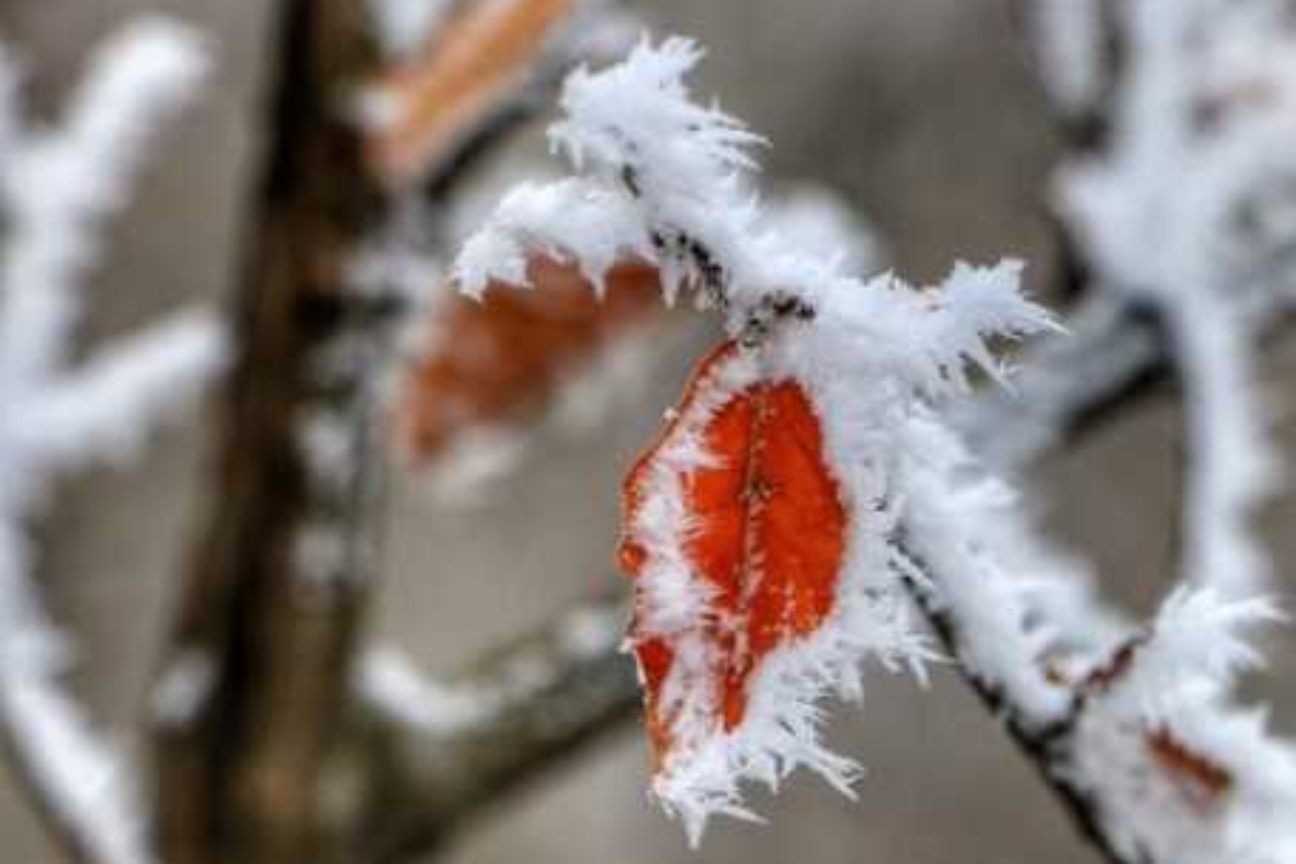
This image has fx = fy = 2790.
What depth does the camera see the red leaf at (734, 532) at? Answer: 23.2 cm
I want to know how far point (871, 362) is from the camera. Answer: 22.8 cm
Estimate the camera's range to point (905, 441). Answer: 24.0 cm
